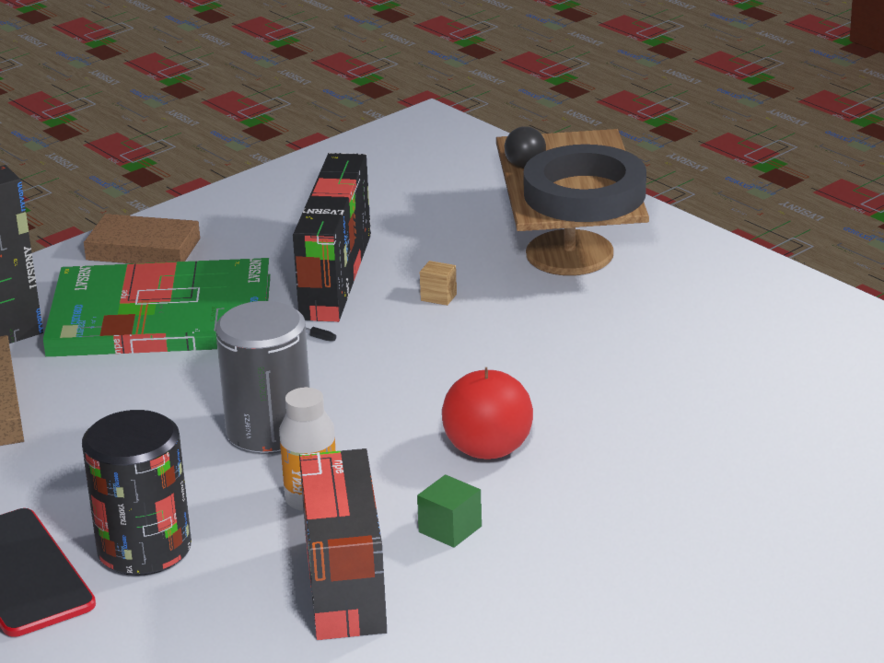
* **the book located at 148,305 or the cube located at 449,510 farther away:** The book.
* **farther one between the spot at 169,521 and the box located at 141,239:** The box located at 141,239.
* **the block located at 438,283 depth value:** 6.6 ft.
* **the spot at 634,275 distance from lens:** 6.8 ft.
